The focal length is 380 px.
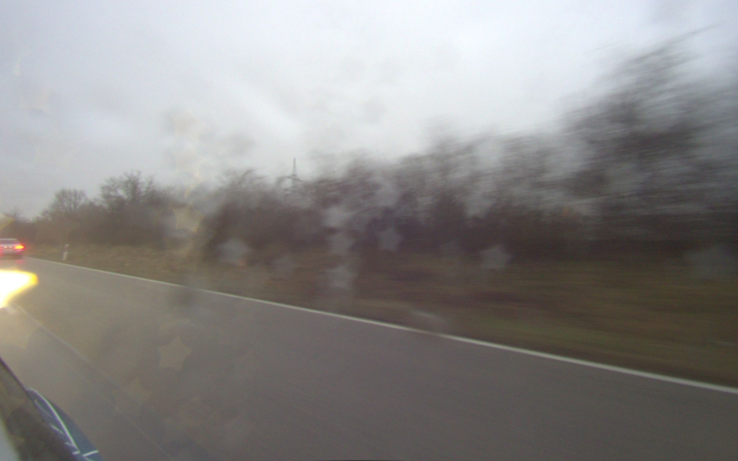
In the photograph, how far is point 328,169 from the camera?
668 inches

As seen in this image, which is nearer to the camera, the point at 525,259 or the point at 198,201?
the point at 525,259

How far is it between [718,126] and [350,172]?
10.4 m

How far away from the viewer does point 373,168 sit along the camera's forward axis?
42.3 ft

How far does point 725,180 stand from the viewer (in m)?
6.92

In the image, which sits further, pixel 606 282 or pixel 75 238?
pixel 75 238

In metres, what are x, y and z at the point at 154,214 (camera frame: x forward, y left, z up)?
(27.34, 14.86, 1.04)

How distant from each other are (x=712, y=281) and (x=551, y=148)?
13.1 feet

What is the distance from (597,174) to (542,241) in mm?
1844

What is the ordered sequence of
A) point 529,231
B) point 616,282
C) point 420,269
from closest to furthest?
point 616,282 < point 529,231 < point 420,269

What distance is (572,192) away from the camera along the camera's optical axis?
863 cm

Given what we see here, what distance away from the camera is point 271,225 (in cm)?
1658

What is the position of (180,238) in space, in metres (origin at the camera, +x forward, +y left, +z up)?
(23.90, 11.41, -0.56)

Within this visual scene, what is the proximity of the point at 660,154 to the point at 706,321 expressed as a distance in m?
3.49

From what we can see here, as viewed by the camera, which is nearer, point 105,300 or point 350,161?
point 105,300

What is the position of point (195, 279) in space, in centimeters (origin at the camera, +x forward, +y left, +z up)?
(1451, 635, -184)

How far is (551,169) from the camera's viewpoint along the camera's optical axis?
9.13 m

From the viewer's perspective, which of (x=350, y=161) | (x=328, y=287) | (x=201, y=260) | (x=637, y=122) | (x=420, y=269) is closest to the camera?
(x=637, y=122)

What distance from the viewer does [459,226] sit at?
34.6 feet

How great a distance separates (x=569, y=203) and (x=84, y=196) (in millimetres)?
62754

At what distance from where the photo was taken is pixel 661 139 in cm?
795

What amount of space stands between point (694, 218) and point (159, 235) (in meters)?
26.2

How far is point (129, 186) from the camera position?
35987 mm
